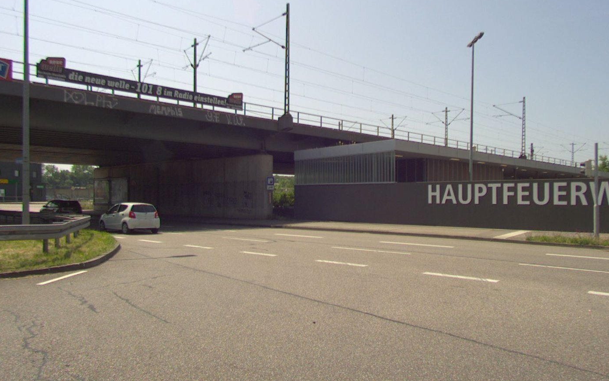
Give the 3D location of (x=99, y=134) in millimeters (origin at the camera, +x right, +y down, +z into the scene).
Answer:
(-11977, -3156, 25788)

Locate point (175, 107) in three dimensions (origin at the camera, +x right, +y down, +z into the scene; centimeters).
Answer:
(-815, -508, 2785)

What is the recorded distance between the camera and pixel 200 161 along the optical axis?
40.3m

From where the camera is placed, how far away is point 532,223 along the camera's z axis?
20.7 metres

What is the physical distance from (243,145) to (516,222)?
19.3 m

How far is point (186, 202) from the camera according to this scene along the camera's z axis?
38439mm

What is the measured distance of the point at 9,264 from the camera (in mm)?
8898

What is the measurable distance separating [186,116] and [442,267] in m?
20.8

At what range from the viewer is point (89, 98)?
76.8 ft

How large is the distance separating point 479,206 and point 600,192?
17.5ft

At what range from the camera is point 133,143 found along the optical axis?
28944 millimetres

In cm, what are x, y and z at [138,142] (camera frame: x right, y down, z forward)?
(-1063, -300, 2824)

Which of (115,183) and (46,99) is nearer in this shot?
(46,99)

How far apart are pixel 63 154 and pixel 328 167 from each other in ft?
70.5

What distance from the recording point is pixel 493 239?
17.8 m

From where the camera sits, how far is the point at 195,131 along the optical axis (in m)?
29.9

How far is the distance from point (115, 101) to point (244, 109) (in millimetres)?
8615

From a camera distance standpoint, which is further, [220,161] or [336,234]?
[220,161]

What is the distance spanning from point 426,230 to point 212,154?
1907 cm

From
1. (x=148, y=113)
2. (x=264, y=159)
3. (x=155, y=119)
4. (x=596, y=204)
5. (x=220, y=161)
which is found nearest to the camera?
(x=596, y=204)

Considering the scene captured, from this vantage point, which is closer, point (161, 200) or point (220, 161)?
point (220, 161)

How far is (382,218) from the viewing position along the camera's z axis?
2629cm

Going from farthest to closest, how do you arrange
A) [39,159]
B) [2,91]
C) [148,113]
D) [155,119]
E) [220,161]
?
1. [39,159]
2. [220,161]
3. [155,119]
4. [148,113]
5. [2,91]
